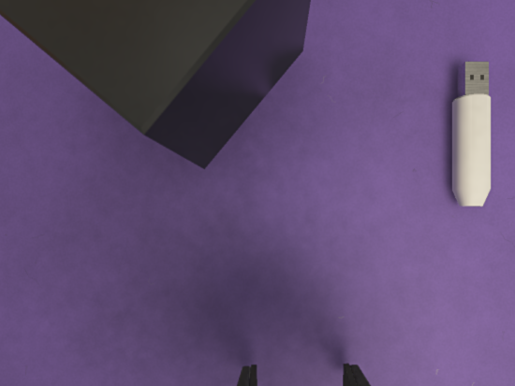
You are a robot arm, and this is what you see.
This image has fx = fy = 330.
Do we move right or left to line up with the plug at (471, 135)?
Right
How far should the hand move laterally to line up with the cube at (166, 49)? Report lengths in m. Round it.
Left 0.03 metres
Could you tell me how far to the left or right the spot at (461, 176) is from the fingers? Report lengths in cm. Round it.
Right 6 centimetres
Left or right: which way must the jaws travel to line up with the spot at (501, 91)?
Right
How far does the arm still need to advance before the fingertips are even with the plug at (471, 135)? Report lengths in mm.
About 11 millimetres
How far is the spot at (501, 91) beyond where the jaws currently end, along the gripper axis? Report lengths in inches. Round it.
About 1 inch
